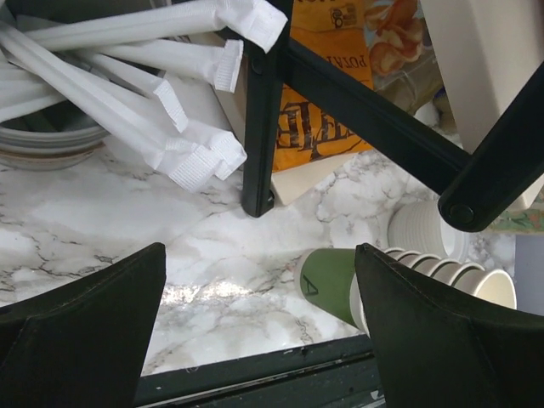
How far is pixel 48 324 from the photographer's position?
0.071 metres

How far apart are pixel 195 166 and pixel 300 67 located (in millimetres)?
136

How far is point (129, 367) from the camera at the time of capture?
0.362 feet

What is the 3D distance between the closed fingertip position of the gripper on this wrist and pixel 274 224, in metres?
0.213

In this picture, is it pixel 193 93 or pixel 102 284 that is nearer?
pixel 102 284

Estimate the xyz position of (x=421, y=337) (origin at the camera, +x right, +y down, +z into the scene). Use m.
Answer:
(0.037, 0.032, 0.083)

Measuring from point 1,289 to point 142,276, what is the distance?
7.16 inches

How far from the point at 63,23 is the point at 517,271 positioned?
0.914m

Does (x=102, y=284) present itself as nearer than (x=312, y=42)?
Yes

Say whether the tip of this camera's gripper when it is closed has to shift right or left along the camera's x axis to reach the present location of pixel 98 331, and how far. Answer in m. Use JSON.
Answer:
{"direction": "left", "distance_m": 0.042}

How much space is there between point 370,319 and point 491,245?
26.47 inches

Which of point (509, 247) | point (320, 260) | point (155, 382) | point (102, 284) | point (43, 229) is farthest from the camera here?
point (509, 247)

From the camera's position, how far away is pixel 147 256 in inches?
4.97

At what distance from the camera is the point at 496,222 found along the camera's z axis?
612 millimetres

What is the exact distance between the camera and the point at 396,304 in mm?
99

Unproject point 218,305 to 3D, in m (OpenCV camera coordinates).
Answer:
(-0.054, 0.095, 0.325)

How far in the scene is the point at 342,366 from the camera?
42.8 centimetres

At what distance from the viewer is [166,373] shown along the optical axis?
11.75 inches

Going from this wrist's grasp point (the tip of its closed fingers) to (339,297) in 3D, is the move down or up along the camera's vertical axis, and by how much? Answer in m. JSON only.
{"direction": "down", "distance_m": 0.063}

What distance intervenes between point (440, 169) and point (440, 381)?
12.4cm

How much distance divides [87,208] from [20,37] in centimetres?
13.4

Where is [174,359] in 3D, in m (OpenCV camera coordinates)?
(-0.091, 0.138, 0.301)

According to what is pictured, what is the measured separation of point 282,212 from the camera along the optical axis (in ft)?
1.206

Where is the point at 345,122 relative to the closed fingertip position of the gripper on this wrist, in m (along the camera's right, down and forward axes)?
(0.050, -0.070, 0.052)

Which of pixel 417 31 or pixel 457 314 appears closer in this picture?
pixel 457 314

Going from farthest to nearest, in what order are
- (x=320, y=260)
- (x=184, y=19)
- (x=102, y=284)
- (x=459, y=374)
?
(x=320, y=260) > (x=184, y=19) > (x=102, y=284) > (x=459, y=374)

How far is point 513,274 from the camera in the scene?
0.733m
